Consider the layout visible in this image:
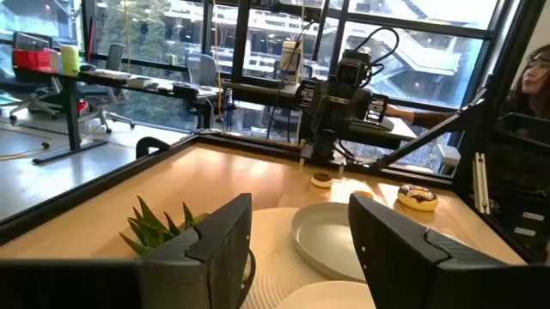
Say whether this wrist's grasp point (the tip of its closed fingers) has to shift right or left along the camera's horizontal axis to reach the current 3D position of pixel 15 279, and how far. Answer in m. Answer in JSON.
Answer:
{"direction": "left", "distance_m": 0.043}

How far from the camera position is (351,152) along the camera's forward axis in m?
0.88

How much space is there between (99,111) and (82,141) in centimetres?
44.3

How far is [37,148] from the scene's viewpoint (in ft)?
9.46

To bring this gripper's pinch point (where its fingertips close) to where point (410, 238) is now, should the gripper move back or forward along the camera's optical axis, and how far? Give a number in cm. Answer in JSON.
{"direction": "back", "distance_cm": 4.0}

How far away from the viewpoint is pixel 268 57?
2920mm

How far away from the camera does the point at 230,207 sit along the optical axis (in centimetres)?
8.7

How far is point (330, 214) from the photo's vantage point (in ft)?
1.61

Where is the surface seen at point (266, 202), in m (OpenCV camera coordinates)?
(-0.020, 0.085, 0.522)

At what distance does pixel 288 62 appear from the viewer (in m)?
1.51

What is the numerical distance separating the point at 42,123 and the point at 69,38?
1145 millimetres

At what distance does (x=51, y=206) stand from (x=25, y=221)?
1.49 inches

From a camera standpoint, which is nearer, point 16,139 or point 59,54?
point 59,54

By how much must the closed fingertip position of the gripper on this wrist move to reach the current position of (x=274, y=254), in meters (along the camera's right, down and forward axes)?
(-0.014, 0.112, 0.267)

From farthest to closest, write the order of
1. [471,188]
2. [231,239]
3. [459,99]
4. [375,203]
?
[459,99] > [471,188] > [375,203] > [231,239]

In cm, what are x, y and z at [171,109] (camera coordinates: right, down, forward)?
(-133.7, -61.1, 350.2)

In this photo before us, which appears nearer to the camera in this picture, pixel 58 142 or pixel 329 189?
pixel 329 189

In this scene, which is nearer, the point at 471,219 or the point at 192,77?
the point at 471,219

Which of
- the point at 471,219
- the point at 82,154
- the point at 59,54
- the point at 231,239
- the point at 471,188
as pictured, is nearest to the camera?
the point at 231,239

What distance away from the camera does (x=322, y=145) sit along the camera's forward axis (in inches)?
29.93

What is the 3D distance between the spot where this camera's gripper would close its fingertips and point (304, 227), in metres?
0.35

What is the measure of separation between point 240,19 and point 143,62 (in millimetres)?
2820

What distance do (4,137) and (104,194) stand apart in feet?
12.26

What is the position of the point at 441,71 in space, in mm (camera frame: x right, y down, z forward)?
(1899, -1000, 3200)

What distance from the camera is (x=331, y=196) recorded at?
59.6cm

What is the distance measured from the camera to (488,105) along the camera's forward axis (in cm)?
65.7

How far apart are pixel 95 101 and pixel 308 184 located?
3670 mm
